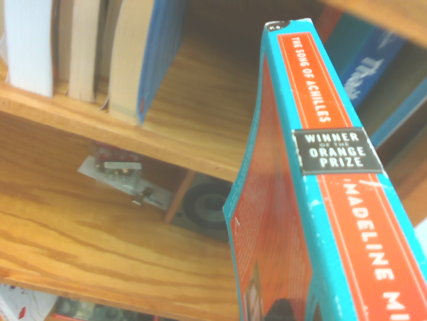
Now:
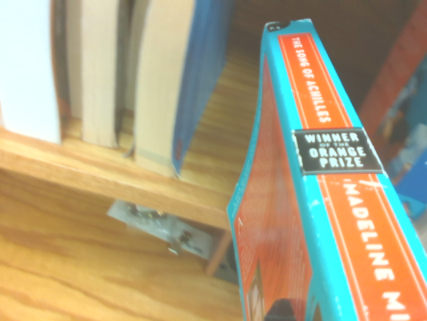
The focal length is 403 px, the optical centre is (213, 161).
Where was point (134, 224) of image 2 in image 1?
[102, 179]
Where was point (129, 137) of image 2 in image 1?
[103, 96]
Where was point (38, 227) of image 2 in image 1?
[17, 179]
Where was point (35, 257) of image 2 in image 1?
[15, 203]
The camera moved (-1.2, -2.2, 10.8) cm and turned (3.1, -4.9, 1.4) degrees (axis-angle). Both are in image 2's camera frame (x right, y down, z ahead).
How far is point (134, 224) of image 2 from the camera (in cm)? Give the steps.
In image 1: (102, 179)
Lens distortion: small
Without the rotation = (102, 179) rotated by (-3.1, 4.9, -1.4) degrees = (139, 203)
Parallax in y = 203 - 224 = -21 px
Pixels from centre = 203 - 161 = 42 px
Depth = (focal length * move down - pixels from centre * move ahead) / parallax = (403 * (-2.2) - 42 * 10.8) / (-21) = (-886.6 - 453.6) / (-21) = -1340.2 / (-21) = 63.8 cm
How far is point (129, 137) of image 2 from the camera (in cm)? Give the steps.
In image 1: (103, 96)
Lens distortion: small
Without the rotation = (103, 96) rotated by (-3.1, 4.9, -1.4) degrees = (139, 121)
Parallax in y = 121 - 137 = -16 px
Pixels from centre = 121 - 161 = -40 px
Depth = (focal length * move down - pixels from centre * move ahead) / parallax = (403 * (-2.2) - (-40) * 10.8) / (-16) = (-886.6 - (-432)) / (-16) = -454.6 / (-16) = 28.4 cm
